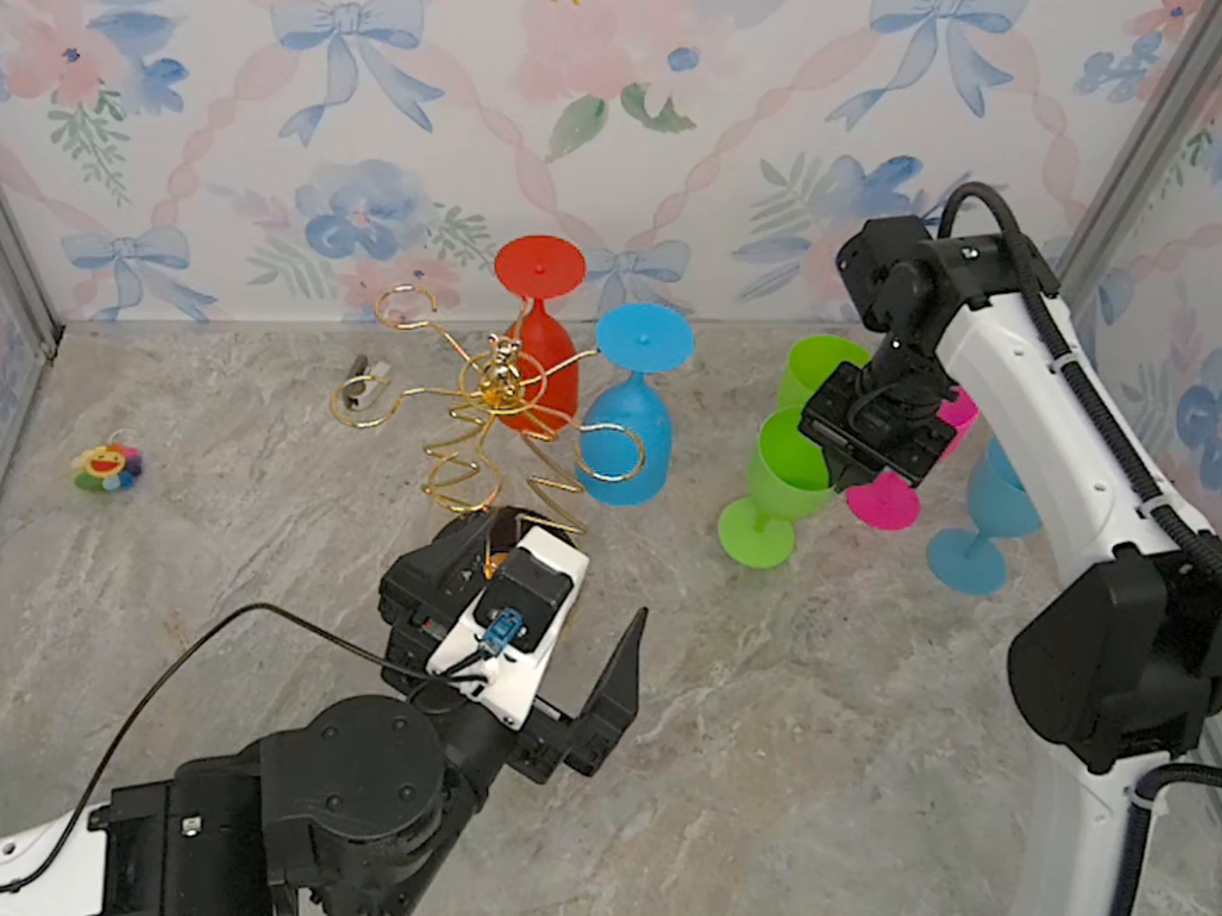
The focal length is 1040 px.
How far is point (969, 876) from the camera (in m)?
0.85
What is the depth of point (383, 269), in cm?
120.5
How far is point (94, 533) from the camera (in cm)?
105.4
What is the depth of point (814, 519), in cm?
106.1
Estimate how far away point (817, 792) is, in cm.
89.2
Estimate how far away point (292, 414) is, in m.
1.16
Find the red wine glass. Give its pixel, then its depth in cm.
(536, 269), 85.4 cm
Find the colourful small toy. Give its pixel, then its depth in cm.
(106, 469), 108.6 cm
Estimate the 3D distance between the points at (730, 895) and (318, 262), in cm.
77.8
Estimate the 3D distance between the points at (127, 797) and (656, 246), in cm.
89.5
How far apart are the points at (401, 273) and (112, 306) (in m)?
0.35
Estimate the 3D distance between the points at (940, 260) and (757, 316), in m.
0.62
